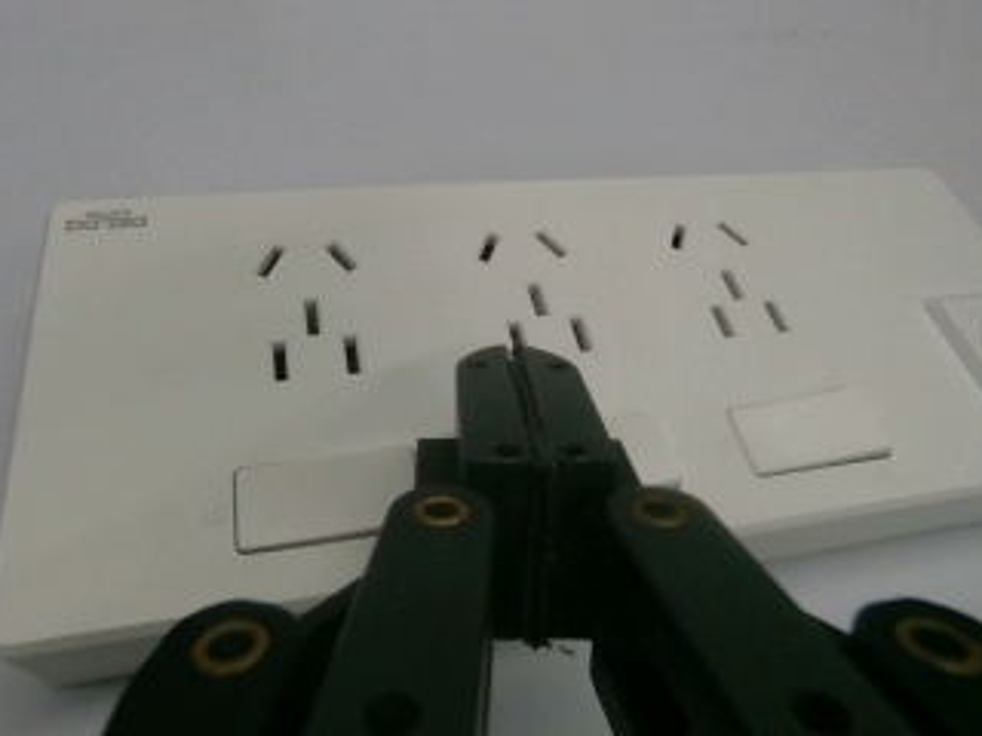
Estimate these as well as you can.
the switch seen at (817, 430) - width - 14mm
